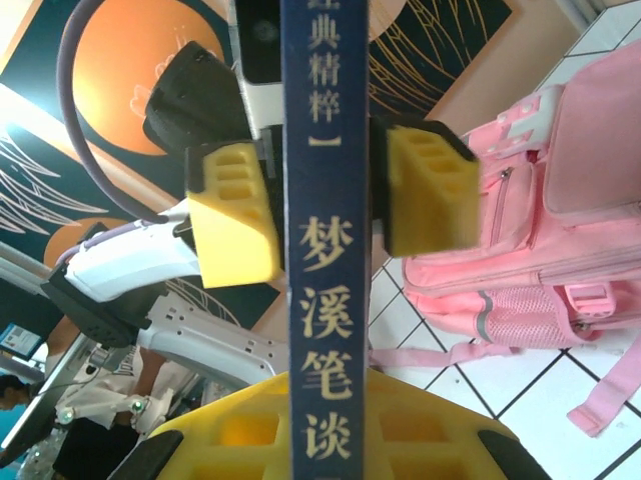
If I'm looking through this camera, how far away is the spot at (104, 320)? (Unit: cm) roughly 42.3 cm
More than 30 cm between the camera and the spot at (599, 39)? yes
Quick one: depth of the spot at (235, 411)? (Unit: cm) roughly 7.1 cm
Is the spot at (559, 20) less than 52 cm from the camera? no
